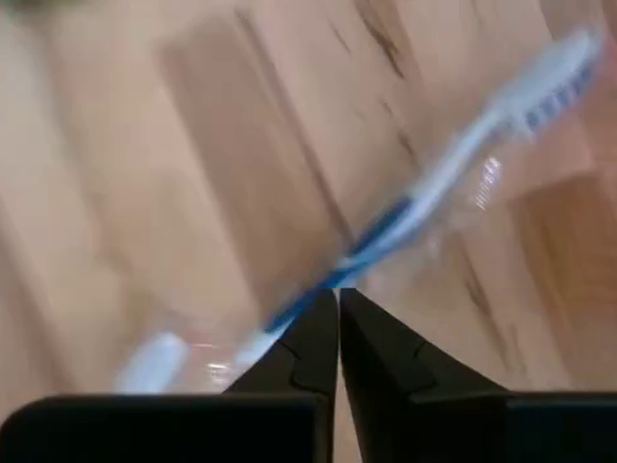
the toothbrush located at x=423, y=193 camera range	15 centimetres
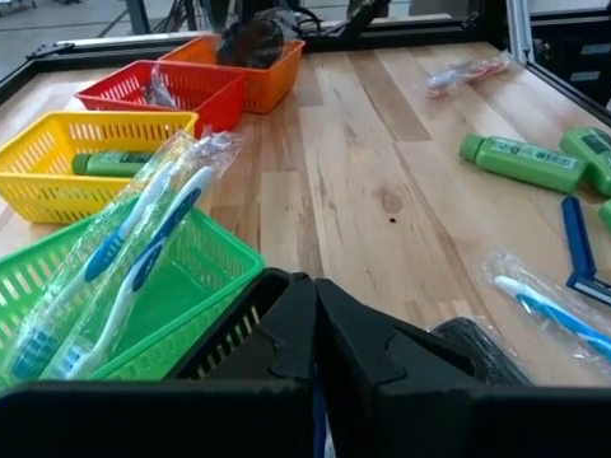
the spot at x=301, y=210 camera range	36 centimetres
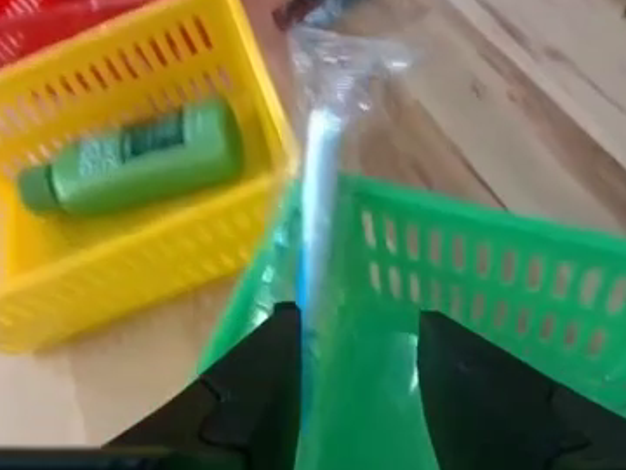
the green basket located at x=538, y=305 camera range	16 centimetres
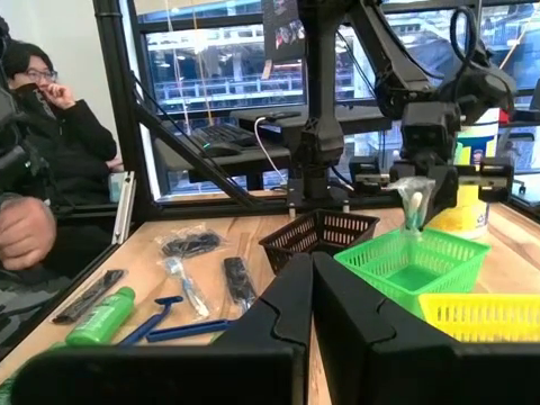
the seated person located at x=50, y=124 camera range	153 centimetres
